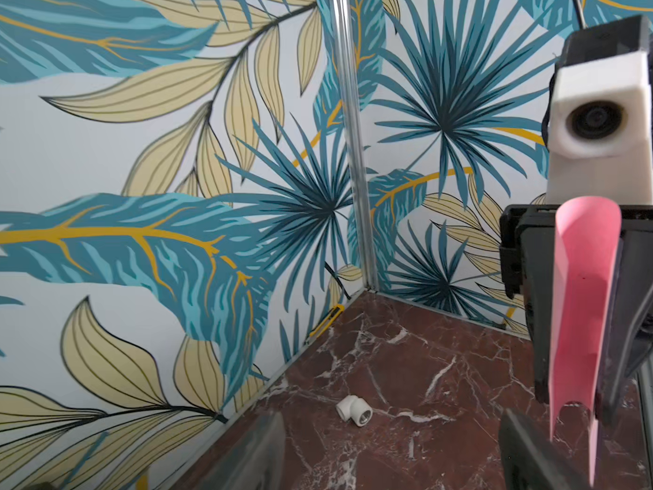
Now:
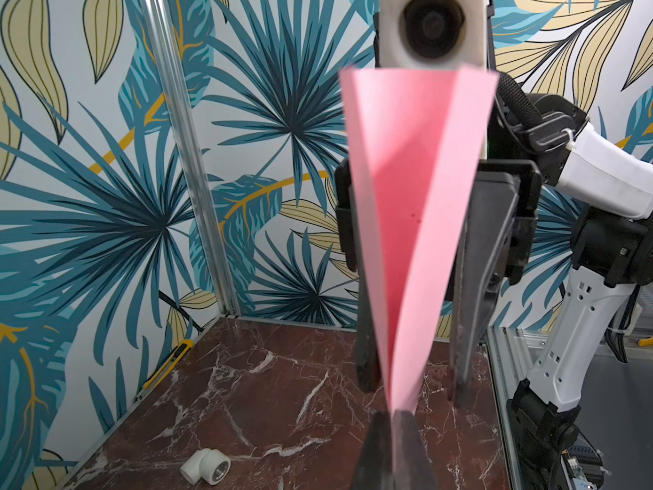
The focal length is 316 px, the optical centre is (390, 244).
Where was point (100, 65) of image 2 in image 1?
[304, 82]
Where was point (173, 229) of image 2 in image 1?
[338, 212]
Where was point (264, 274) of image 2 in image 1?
[402, 258]
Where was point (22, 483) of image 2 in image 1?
[241, 383]
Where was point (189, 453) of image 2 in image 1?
[341, 395]
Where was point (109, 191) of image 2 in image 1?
[302, 180]
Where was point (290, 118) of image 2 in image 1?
[442, 118]
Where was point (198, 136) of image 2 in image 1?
[362, 134]
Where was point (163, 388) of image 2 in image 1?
[323, 339]
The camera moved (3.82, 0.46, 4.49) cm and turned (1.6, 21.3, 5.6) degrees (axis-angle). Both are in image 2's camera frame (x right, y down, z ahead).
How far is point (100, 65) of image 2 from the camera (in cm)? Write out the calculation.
Same point in image 1: (304, 82)
Lens distortion: small, but non-square pixels can throw off triangulation
Depth ≈ 56.0 cm
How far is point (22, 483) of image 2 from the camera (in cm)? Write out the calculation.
Same point in image 1: (241, 383)
Lens distortion: small, but non-square pixels can throw off triangulation
Depth ≈ 47.9 cm
